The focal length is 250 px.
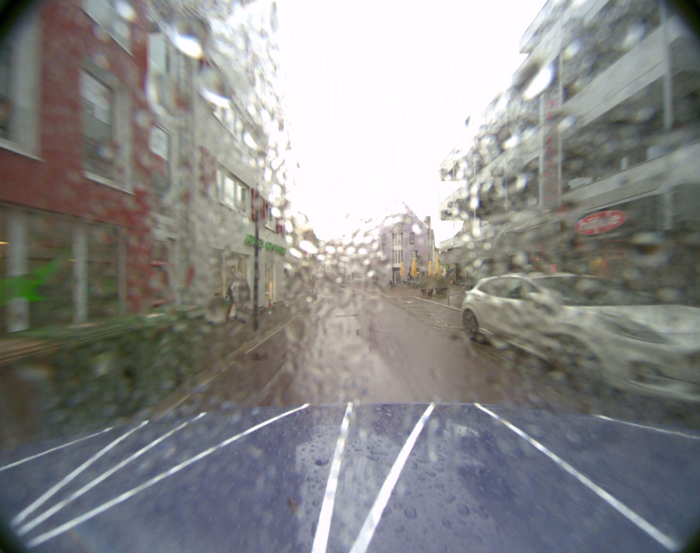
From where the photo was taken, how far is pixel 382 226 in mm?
40172

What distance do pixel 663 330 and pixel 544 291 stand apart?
4.42ft

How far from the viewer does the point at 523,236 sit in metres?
10.7

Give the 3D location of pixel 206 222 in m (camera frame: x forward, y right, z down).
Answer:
(7.13, -4.21, -1.63)

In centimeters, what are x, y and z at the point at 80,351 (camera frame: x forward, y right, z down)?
(224, -247, 66)

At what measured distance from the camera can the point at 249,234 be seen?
32.2ft

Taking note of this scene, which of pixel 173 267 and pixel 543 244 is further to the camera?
pixel 543 244

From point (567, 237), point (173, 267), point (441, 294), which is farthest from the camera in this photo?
point (441, 294)

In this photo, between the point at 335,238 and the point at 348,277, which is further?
the point at 335,238

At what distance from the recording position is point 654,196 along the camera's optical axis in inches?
261

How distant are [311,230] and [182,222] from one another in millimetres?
29510

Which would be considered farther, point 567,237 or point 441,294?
point 441,294

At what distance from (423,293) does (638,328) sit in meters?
15.7

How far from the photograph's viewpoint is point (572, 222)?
27.2ft

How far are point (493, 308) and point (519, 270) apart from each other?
12.1 meters

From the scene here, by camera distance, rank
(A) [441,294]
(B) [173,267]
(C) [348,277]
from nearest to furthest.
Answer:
(B) [173,267], (A) [441,294], (C) [348,277]

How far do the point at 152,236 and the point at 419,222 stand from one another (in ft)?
122

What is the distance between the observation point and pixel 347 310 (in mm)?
12317

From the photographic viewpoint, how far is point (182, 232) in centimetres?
646

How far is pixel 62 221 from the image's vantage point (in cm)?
373

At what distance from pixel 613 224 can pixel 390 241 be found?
3328 centimetres

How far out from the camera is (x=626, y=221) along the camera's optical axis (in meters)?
6.58

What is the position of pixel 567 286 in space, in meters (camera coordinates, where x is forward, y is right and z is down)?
(4.00, 3.52, 0.12)
